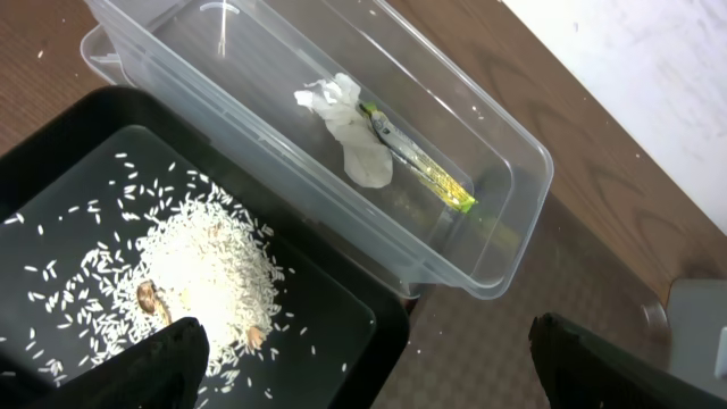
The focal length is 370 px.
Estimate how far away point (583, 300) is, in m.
0.40
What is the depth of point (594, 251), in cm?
42.8
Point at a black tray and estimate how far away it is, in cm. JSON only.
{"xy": [68, 148], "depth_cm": 24.2}
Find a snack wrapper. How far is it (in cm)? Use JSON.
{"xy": [420, 170], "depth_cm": 31.3}
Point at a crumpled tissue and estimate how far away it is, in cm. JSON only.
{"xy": [345, 125], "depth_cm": 29.8}
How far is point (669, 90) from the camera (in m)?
0.44
